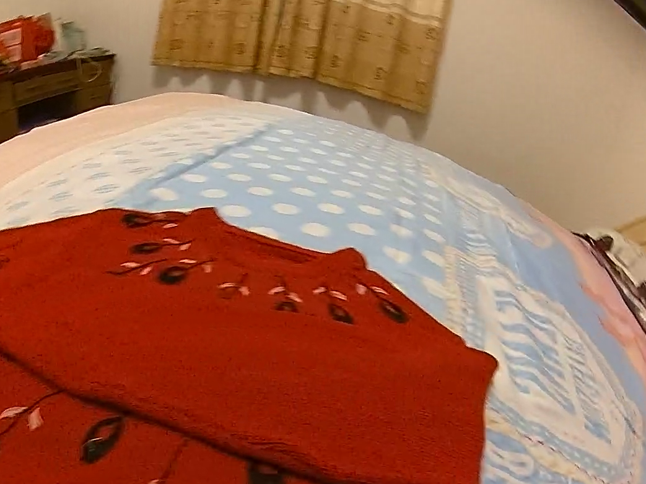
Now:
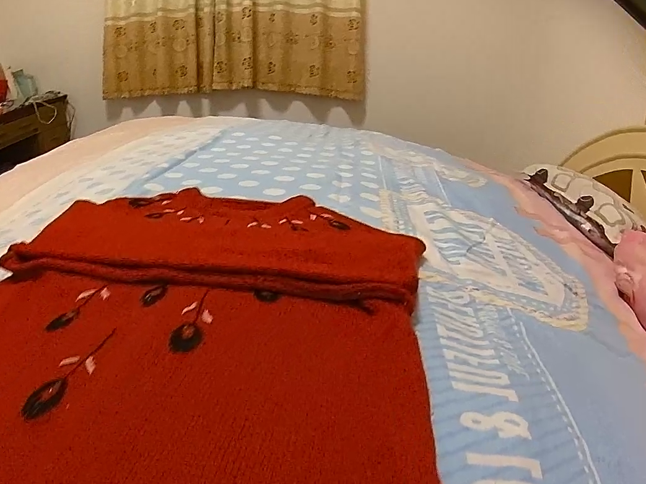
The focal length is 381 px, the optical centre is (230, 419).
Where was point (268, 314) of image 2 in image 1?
out of view
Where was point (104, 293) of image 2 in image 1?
[36, 416]
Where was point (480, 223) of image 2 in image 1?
[550, 313]
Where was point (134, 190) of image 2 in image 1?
[139, 195]
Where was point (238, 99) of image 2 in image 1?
[295, 88]
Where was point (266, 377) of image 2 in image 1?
out of view
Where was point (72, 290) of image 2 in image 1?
[0, 391]
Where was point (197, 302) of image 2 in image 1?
[159, 478]
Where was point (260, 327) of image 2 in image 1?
out of view
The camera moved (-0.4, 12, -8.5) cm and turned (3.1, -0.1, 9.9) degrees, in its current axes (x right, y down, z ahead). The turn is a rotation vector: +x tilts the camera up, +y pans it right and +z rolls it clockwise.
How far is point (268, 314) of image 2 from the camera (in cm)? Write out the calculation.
Match in image 1: out of view, so can't triangulate
Estimated depth ≈ 23.8 cm
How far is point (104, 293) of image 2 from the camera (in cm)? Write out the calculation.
Match in image 1: (36, 416)
Lens distortion: too large to triangulate
Estimated depth ≈ 26.1 cm
